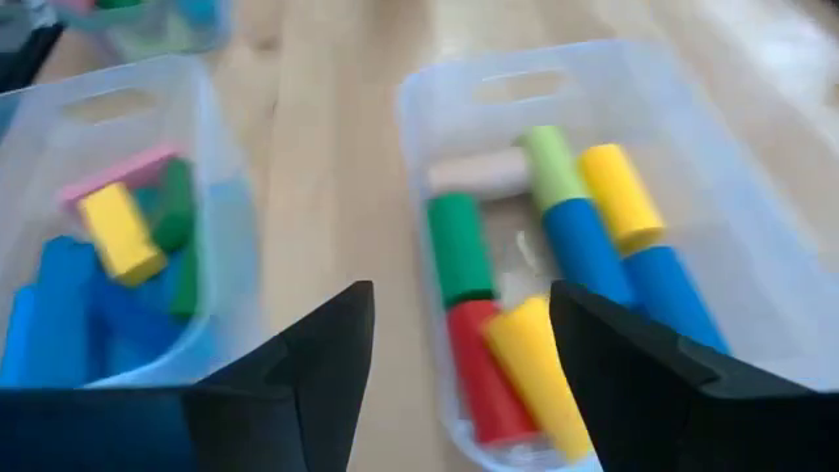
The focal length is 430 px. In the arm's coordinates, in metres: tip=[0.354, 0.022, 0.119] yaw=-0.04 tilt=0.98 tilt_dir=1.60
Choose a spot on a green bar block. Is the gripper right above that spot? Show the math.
Green bar block: pixel (557, 182)
Spot straight below the gripper: (466, 409)
Gap right in the image ≈ 0.058 m
Gap up in the image ≈ 0.118 m
Image right, in the arm's axes = (cos(yaw), sin(yaw)) = (cos(-0.04), sin(-0.04)) = (0.999, -0.040)
Image up, in the arm's axes = (-sin(yaw), cos(yaw)) = (0.040, 0.999)
Move = gap right × image right + gap up × image up = 0.058 × (0.999, -0.040) + 0.118 × (0.040, 0.999) = (0.063, 0.116) m
Goal = tip + move = (0.354, 0.022) + (0.063, 0.116) = (0.417, 0.138) m
Distance to move = √(0.063² + 0.116²) = 0.132 m
Lined up (within 0.02 m)? 0.132 ≥ 0.02, so no
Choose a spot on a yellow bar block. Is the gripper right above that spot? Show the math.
Yellow bar block: pixel (517, 332)
Spot straight below the gripper: (466, 409)
Gap right in the image ≈ 0.022 m
Gap up in the image ≈ 0.022 m
Image right, in the arm's axes = (cos(yaw), sin(yaw)) = (cos(-0.04), sin(-0.04)) = (0.999, -0.040)
Image up, in the arm's axes = (-sin(yaw), cos(yaw)) = (0.040, 0.999)
Move = gap right × image right + gap up × image up = 0.022 × (0.999, -0.040) + 0.022 × (0.040, 0.999) = (0.023, 0.021) m
Goal = tip + move = (0.354, 0.022) + (0.023, 0.021) = (0.377, 0.043) m
Distance to move = √(0.023² + 0.021²) = 0.031 m
Lined up (within 0.02 m)? 0.031 ≥ 0.02, so no
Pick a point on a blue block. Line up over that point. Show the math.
Blue block: pixel (586, 256)
Spot straight below the gripper: (466, 409)
Gap right in the image ≈ 0.065 m
Gap up in the image ≈ 0.072 m
Image right, in the arm's axes = (cos(yaw), sin(yaw)) = (cos(-0.04), sin(-0.04)) = (0.999, -0.040)
Image up, in the arm's axes = (-sin(yaw), cos(yaw)) = (0.040, 0.999)
Move = gap right × image right + gap up × image up = 0.065 × (0.999, -0.040) + 0.072 × (0.040, 0.999) = (0.068, 0.069) m
Goal = tip + move = (0.354, 0.022) + (0.068, 0.069) = (0.422, 0.091) m
Distance to move = √(0.068² + 0.069²) = 0.097 m
Lined up to begin with (within 0.02 m)? 0.097 ≥ 0.02, so no
